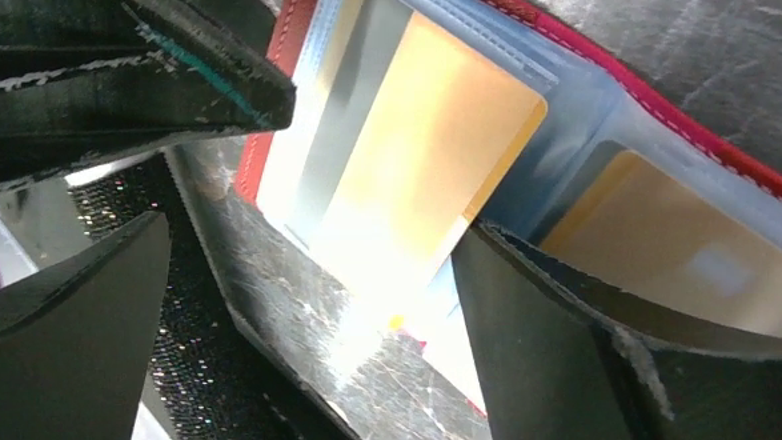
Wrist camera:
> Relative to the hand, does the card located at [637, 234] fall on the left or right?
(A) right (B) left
A
